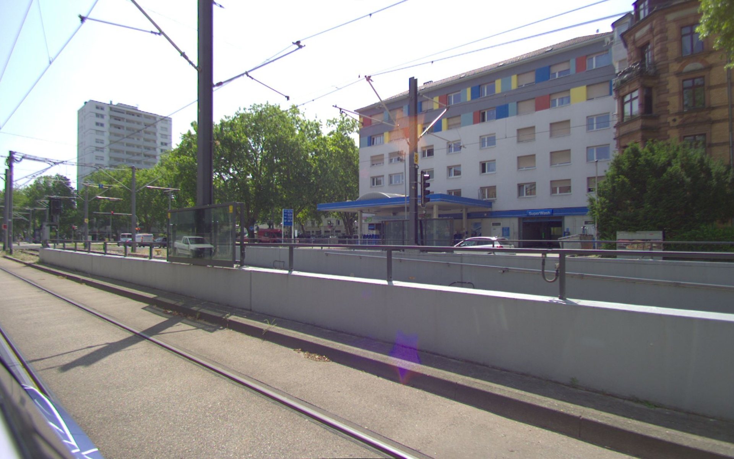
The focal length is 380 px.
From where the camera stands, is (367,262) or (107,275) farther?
(367,262)

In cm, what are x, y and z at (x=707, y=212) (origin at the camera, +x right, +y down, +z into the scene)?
(1761, -76, 1939)

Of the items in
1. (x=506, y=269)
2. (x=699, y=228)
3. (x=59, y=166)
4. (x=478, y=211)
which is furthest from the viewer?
(x=478, y=211)

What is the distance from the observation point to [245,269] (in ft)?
22.5

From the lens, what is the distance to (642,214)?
2029 centimetres

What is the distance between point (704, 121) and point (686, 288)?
69.3ft

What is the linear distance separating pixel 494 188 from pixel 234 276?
38901 mm

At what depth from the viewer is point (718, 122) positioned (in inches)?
904

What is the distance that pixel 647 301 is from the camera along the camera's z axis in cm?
931

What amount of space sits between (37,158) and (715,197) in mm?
43457

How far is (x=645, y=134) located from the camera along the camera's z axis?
2502 centimetres

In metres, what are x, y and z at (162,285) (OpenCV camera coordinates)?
(-4.76, 1.33, 9.14)

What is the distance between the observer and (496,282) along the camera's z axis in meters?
11.8

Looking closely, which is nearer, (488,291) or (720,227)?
(488,291)

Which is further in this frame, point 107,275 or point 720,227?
point 720,227

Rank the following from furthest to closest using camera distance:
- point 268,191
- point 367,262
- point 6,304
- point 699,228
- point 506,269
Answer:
point 268,191
point 699,228
point 367,262
point 506,269
point 6,304

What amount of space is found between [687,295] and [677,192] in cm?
1434

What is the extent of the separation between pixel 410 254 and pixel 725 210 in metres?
17.2

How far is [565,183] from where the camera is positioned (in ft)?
121

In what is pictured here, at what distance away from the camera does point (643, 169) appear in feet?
67.8

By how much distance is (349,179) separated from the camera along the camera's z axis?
2628 inches

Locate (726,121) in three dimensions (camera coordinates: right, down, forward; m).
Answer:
(21.79, -6.17, 22.72)

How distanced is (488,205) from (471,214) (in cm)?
256
